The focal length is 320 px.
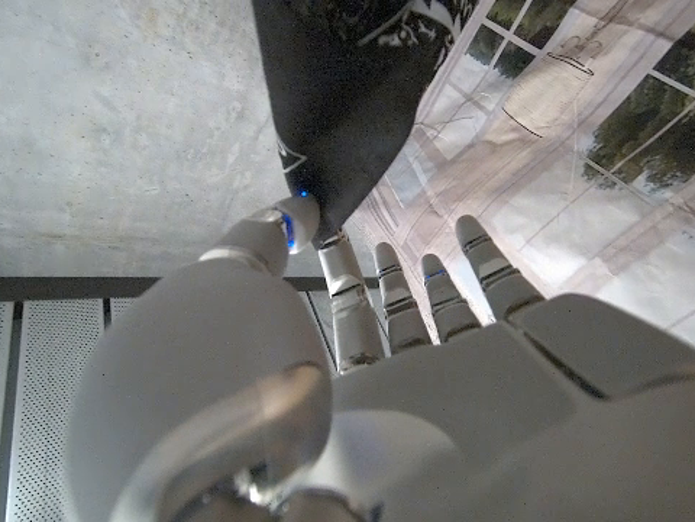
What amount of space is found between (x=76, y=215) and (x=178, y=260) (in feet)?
1.08

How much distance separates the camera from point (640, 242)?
1.301 feet

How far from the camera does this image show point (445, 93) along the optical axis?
2.505 ft

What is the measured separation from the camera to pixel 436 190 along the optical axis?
689 mm

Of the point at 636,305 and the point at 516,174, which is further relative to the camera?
the point at 516,174

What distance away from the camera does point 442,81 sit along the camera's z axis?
0.77 m

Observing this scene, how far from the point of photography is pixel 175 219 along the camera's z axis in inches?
43.89

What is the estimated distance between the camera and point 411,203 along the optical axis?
2.408 ft

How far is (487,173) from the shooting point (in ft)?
1.99

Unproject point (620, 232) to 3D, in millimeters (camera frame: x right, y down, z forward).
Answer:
(371, -35, 413)

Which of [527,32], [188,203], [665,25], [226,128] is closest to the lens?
[665,25]

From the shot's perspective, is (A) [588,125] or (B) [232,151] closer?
(A) [588,125]

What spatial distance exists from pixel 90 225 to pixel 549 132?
120.6 centimetres

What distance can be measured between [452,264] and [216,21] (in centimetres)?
73.5

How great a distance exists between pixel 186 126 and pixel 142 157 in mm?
142

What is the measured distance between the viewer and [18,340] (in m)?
0.94

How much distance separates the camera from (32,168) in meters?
0.84

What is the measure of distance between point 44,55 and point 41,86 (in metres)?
0.06

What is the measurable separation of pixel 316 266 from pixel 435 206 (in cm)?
102.5

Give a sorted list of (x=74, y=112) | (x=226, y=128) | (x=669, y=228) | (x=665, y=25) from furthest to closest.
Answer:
(x=226, y=128) → (x=74, y=112) → (x=665, y=25) → (x=669, y=228)

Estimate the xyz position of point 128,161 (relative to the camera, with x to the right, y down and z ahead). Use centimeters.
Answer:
(-58.8, -24.5, 92.1)

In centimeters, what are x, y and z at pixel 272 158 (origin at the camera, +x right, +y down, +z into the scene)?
(-24.2, -31.0, 109.7)

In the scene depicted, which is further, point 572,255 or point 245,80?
point 245,80
